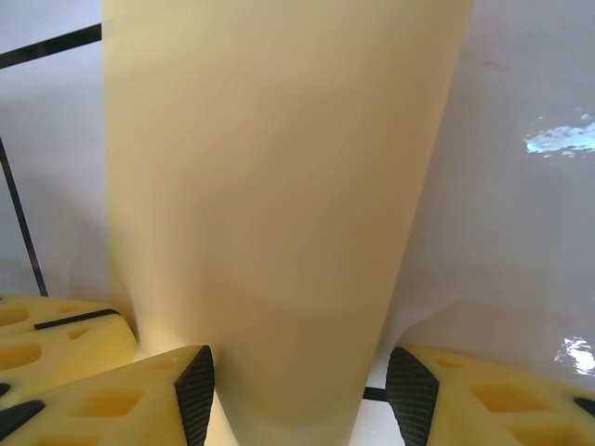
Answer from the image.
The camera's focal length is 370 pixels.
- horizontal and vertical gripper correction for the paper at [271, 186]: left 1cm; up 4cm
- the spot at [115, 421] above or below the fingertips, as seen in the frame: below
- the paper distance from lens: 9cm
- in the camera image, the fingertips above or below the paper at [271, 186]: below
